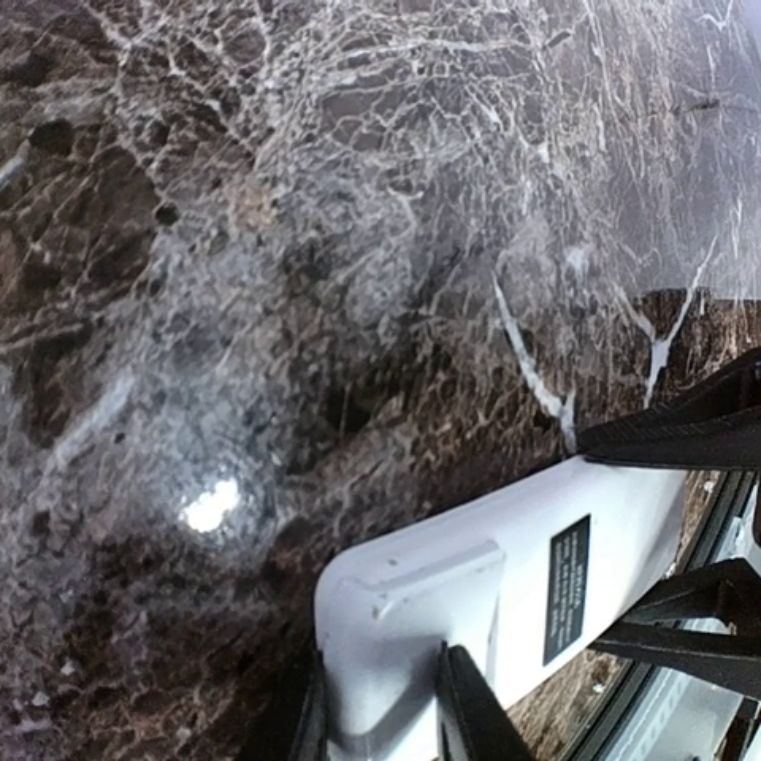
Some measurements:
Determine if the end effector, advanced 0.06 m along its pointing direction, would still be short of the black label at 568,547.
No

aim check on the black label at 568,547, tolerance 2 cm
No

